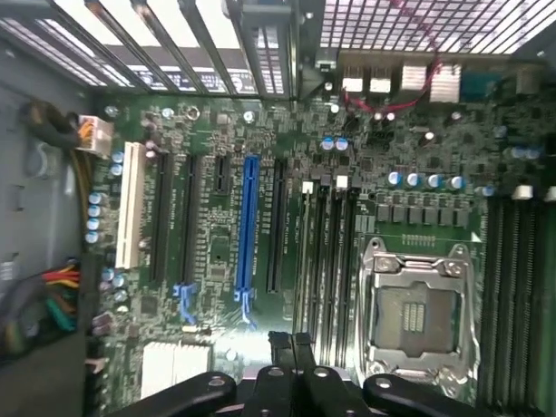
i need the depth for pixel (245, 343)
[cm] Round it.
24
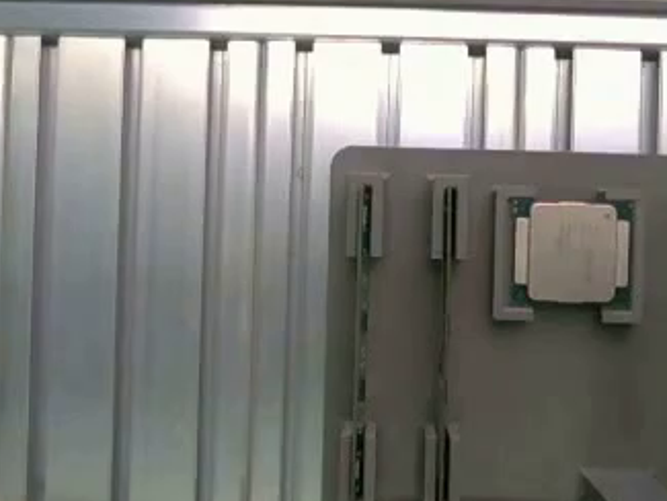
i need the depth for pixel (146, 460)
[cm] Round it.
38
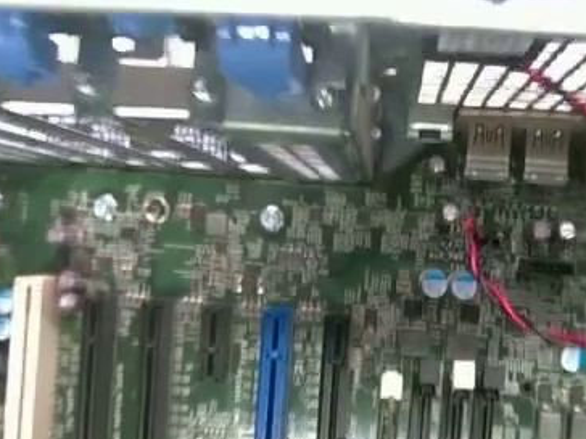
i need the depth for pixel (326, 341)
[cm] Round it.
21
